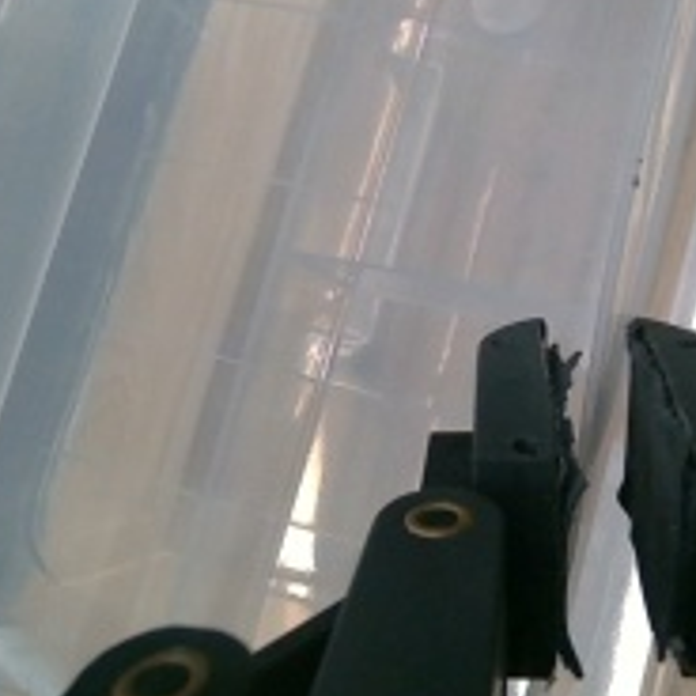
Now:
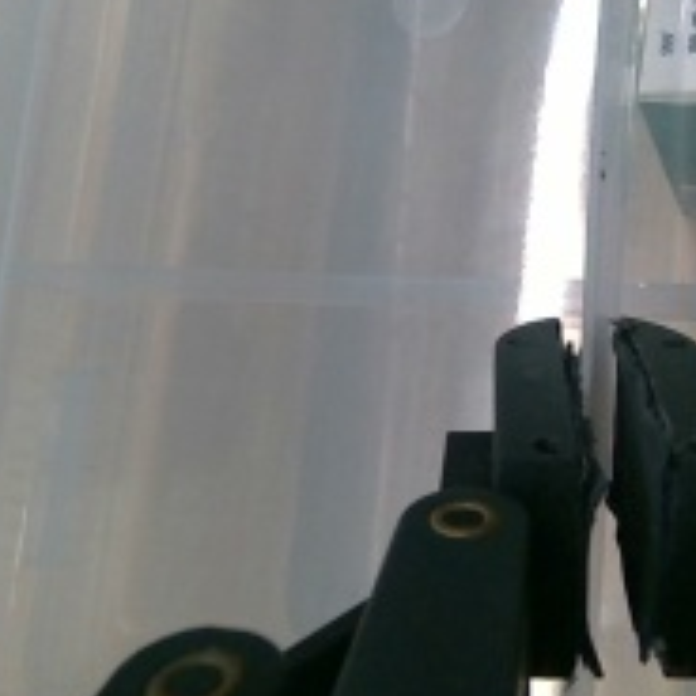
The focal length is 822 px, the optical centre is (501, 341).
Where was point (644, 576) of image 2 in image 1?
on the gripper
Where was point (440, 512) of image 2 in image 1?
on the gripper
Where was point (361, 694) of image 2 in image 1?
on the gripper
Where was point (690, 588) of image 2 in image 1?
on the gripper
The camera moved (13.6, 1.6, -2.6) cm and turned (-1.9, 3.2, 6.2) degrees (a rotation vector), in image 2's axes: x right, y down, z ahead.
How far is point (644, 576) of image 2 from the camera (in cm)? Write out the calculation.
Same point in image 1: it moves with the camera, so can't triangulate
Depth by eye ~ 8.4 cm
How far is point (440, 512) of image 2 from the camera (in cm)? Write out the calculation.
Same point in image 1: it moves with the camera, so can't triangulate
Depth by eye ~ 7.4 cm
